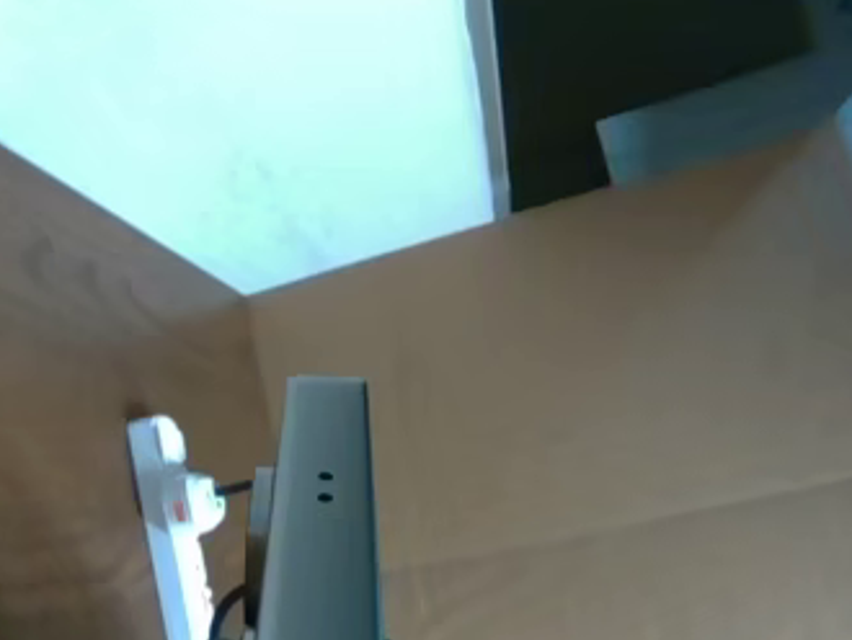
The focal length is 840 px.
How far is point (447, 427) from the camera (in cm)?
105.6
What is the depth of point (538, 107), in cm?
100.3
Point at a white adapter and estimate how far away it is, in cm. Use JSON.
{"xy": [184, 512], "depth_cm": 69.4}
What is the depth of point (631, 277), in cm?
101.3
